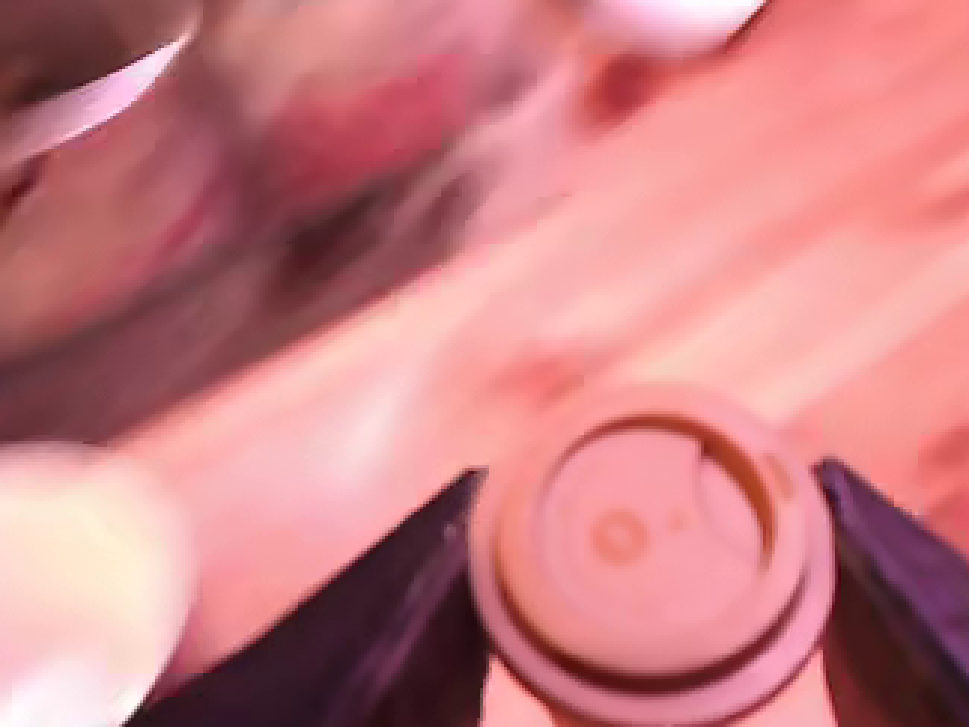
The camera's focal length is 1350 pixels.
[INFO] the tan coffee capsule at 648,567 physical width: 28 mm
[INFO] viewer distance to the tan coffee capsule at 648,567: 106 mm
